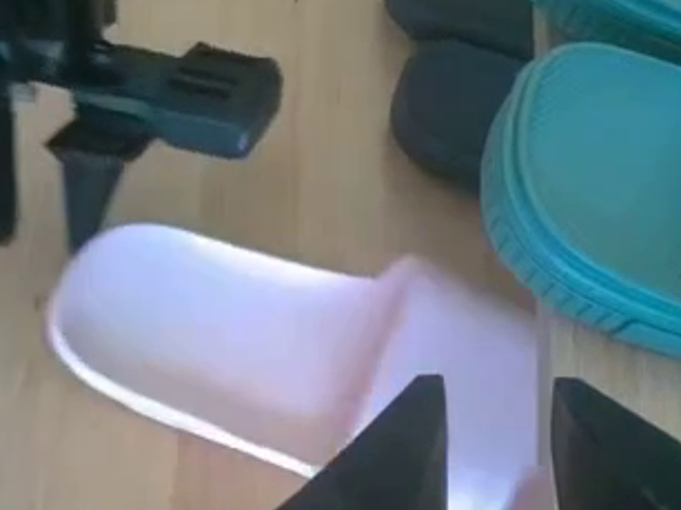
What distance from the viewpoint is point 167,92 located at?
0.865ft

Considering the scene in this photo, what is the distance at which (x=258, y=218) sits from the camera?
0.368 metres

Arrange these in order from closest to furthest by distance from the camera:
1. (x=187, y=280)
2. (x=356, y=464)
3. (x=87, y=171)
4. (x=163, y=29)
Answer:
(x=356, y=464), (x=87, y=171), (x=187, y=280), (x=163, y=29)

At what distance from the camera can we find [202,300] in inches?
13.48

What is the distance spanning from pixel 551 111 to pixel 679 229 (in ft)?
0.144

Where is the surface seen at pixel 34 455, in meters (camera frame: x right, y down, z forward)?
(-0.123, 0.082, 0.307)

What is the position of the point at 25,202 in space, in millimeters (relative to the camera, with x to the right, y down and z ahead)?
(-146, -24, 362)

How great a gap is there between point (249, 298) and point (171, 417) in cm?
6.4

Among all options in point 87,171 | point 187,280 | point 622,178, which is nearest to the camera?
point 622,178

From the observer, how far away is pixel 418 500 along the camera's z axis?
0.067 m

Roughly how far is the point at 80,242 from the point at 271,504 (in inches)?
5.50

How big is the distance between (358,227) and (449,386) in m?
0.095

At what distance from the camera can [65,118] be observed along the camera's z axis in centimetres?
38.5

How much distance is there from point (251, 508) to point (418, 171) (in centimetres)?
19.1

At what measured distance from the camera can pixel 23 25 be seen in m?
0.250

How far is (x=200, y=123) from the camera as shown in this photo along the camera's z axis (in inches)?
10.14

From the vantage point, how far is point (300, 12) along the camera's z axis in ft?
1.426

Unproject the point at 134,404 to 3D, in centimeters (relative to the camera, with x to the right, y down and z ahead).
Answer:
(-8.7, 6.5, 31.9)

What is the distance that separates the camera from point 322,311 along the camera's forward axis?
0.347 metres

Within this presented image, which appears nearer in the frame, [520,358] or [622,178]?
[622,178]

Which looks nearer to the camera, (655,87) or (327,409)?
(655,87)

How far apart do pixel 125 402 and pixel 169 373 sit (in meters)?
0.021

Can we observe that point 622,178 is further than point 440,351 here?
No
